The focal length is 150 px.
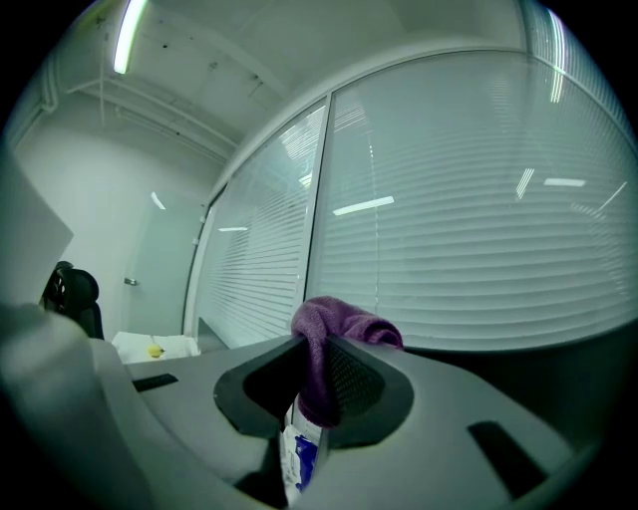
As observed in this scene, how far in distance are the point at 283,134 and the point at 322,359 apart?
45.68 inches

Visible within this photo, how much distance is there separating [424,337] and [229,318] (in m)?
0.677

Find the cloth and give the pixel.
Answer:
[338,324]

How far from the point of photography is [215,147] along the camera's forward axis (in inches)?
74.45

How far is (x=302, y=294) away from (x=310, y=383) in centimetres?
25.3

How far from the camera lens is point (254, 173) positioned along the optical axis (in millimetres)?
886

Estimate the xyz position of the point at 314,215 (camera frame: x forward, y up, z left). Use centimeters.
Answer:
(40.6, 12.0, 1.0)

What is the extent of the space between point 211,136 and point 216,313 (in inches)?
109.44

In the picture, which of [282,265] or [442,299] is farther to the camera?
[282,265]

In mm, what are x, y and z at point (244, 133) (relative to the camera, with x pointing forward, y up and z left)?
(1835, 1978, 1160)

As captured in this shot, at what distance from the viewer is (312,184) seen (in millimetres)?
441

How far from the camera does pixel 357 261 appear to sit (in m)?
0.304

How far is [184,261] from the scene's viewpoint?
1.682 metres

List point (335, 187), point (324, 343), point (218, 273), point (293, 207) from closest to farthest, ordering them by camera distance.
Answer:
point (324, 343), point (335, 187), point (293, 207), point (218, 273)

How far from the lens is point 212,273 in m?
0.870

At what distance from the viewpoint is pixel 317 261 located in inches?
14.29

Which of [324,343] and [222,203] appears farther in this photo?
[222,203]

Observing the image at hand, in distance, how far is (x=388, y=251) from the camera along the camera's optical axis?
271 millimetres
